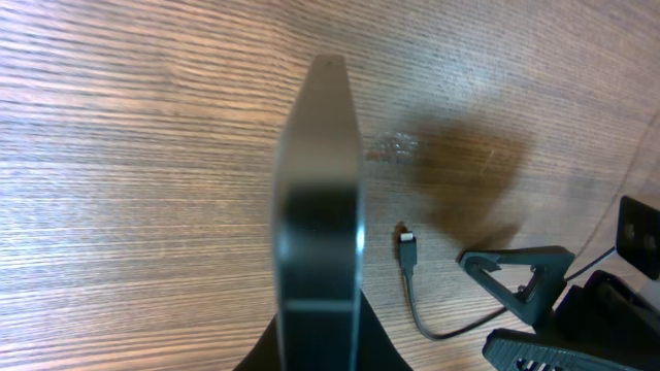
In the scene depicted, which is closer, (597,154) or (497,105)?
(497,105)

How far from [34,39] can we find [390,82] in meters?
0.142

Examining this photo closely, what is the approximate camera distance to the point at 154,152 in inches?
5.66

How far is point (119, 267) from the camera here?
0.538 ft

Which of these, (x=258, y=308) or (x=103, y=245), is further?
(x=258, y=308)

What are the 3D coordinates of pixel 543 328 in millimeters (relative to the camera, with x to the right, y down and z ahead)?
(159, 106, 247)

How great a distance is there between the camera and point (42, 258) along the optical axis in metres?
0.148

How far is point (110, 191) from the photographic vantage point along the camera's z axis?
145 millimetres

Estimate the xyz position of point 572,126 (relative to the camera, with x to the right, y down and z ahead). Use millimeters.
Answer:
(172, -43, 235)

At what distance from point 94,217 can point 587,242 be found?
1.336 feet

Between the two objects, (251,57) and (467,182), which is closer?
(251,57)

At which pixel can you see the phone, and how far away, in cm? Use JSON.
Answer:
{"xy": [321, 195], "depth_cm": 5.0}

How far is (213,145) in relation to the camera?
15.2 cm

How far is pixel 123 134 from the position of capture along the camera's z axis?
0.136 metres

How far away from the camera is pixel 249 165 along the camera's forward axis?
0.162 meters

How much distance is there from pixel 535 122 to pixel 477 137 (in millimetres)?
47

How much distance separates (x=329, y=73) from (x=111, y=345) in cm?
19.8

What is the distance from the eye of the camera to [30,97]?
0.392ft
